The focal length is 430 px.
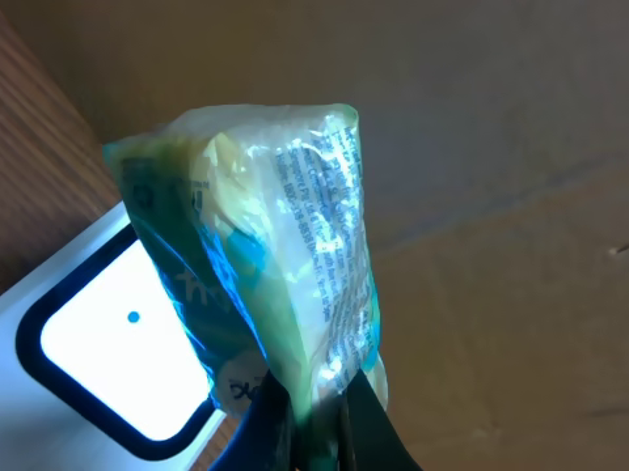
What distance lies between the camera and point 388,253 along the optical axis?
23.6 cm

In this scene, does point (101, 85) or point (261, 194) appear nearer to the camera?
point (261, 194)

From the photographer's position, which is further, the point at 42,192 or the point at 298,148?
the point at 42,192

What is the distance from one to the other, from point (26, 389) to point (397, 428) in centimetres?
23.7

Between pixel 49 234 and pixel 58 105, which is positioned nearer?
pixel 49 234

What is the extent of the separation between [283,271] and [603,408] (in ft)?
0.79

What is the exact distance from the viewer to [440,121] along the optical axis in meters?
0.19

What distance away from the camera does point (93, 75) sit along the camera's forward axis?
251 mm

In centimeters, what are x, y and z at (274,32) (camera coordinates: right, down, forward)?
(-1.9, -9.9, 20.6)

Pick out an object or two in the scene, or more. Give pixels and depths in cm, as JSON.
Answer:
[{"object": "scanner", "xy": [98, 353], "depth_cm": 13.8}]

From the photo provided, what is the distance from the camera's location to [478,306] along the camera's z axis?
0.748 feet

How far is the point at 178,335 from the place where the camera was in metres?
0.16

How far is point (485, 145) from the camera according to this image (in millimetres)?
191

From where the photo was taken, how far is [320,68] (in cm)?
20.5

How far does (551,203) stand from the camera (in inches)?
7.50

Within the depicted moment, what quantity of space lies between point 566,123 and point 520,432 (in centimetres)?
18.6

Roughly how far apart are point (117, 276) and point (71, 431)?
0.05 m

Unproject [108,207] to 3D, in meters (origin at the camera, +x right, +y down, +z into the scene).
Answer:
(-0.113, -0.015, 0.235)
